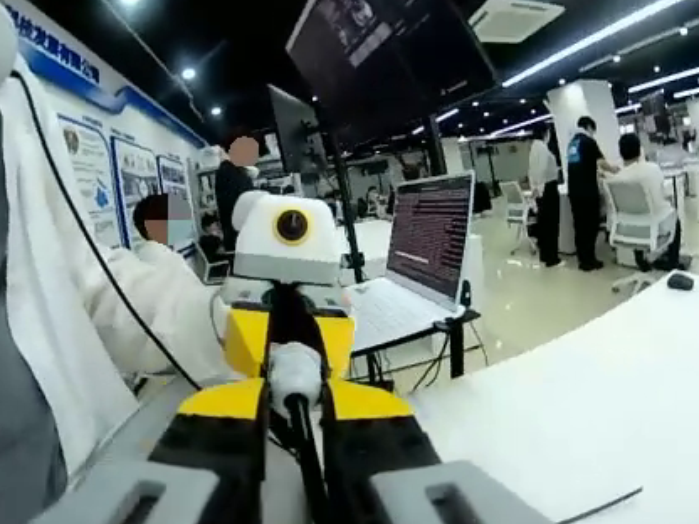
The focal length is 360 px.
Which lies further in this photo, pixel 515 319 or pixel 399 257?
pixel 515 319

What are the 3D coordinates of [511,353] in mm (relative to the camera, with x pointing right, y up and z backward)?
(1073, -613, -2106)

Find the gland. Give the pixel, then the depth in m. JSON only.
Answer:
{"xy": [291, 370], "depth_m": 0.123}

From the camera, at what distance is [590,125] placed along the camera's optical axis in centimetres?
289.4

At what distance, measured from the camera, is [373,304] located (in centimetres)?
74.8

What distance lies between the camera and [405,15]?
457mm

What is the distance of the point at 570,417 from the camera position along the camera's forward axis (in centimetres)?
45.1

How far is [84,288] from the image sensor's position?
0.292 meters

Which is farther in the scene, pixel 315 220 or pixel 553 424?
pixel 553 424

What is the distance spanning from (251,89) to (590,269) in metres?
4.829

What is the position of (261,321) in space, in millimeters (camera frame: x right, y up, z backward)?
(-43, -30, -170)

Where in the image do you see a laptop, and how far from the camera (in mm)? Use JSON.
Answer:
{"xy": [430, 242], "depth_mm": 721}

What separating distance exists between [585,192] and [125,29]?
4683 millimetres

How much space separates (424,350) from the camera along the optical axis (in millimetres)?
2294

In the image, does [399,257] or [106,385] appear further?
[399,257]

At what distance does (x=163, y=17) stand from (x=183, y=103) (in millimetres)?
1821

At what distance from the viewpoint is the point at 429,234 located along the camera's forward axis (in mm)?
728

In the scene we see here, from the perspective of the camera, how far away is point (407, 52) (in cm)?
51.7

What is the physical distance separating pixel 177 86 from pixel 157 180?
1.423m
